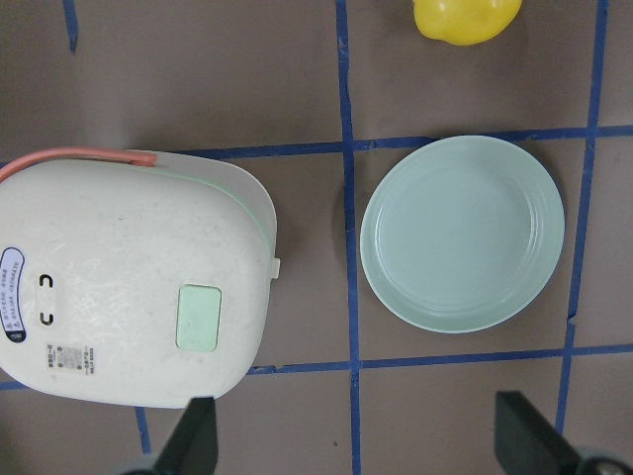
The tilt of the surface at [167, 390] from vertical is 75 degrees.
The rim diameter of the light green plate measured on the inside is 19 centimetres.
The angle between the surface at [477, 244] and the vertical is 88 degrees.
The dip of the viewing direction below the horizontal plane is 74 degrees.
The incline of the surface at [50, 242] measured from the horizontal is 6 degrees.
